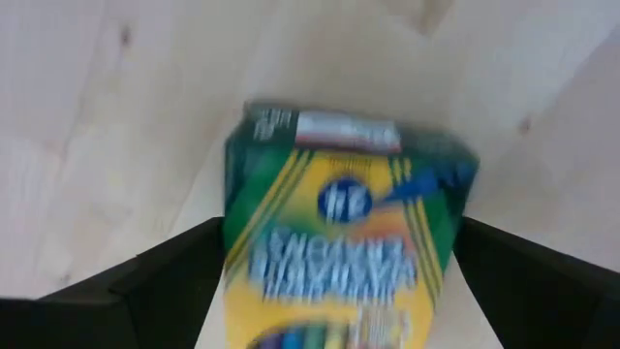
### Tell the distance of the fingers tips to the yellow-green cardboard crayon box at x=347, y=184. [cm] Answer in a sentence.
Distance from the claw tips to the yellow-green cardboard crayon box is estimated at 3.0 cm.

